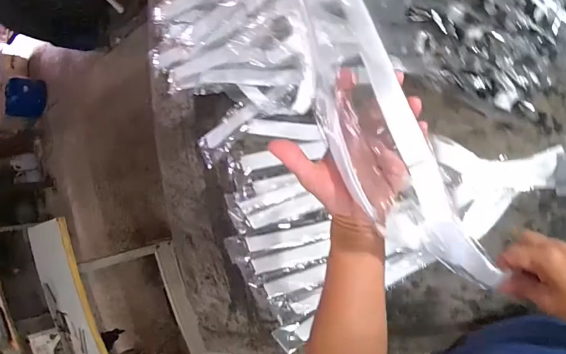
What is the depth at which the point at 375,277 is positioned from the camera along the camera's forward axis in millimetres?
417

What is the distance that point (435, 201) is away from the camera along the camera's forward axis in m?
0.349

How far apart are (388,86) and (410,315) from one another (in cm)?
39.1

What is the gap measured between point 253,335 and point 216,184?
0.984ft

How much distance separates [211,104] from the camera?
774 mm

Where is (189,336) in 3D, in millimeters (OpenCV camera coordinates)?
(-463, 712, 1669)

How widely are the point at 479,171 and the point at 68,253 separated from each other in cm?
138.2

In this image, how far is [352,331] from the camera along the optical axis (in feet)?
1.311

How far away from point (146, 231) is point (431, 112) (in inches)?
85.76

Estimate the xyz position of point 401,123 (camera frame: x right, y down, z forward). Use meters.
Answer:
(0.109, -0.049, 0.351)

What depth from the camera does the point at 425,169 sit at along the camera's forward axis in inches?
13.63

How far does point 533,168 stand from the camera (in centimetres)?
45.1

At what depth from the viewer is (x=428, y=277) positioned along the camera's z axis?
1.843ft

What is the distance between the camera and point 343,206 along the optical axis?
41.7 centimetres

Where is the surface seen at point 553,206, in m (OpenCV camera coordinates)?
(0.368, 0.052, 0.455)

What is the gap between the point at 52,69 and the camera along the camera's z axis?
2664 mm
